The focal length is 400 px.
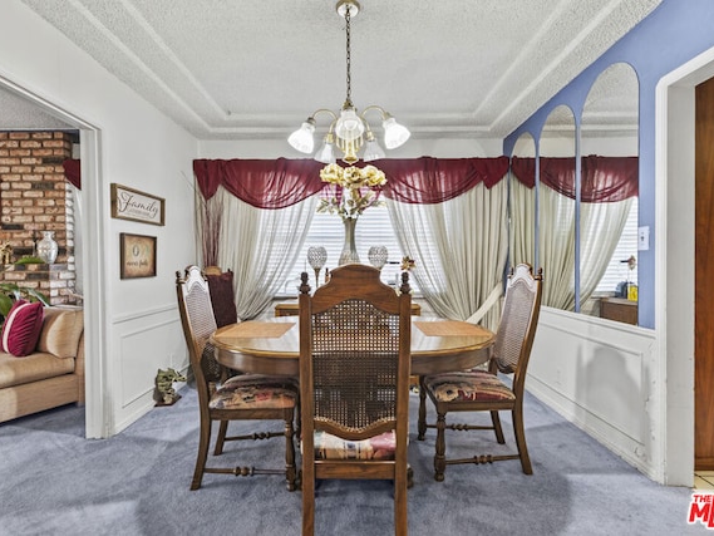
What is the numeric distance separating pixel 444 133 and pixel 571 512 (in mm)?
3322

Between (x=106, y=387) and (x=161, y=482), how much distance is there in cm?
93

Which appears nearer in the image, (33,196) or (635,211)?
(635,211)

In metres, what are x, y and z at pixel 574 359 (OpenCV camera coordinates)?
(1.54, 0.65, 2.89)

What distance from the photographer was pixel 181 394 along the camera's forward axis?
11.2 ft

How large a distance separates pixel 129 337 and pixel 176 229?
123cm

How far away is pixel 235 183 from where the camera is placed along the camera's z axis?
4.11 metres

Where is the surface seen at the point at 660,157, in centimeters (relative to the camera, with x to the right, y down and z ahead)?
(153, -56, 207)

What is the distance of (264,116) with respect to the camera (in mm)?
3778

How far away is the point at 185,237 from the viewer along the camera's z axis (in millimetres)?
3954

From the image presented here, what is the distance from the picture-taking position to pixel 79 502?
1.89 metres

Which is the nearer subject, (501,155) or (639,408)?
(639,408)

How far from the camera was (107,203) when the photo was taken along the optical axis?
8.75 feet

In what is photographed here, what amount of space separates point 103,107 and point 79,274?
2.23 meters

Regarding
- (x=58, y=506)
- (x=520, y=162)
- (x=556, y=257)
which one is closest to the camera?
(x=58, y=506)

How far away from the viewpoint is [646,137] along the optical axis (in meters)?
2.21

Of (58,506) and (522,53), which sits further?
(522,53)

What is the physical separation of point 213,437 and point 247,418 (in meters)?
0.88

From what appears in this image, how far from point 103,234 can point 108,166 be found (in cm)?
46

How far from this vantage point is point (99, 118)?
261cm

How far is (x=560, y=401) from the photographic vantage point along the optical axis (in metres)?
3.05

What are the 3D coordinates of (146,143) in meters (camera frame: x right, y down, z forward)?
(-1.71, -1.01, 3.21)

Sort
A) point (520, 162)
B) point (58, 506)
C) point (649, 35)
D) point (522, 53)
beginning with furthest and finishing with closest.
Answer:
point (520, 162), point (522, 53), point (649, 35), point (58, 506)
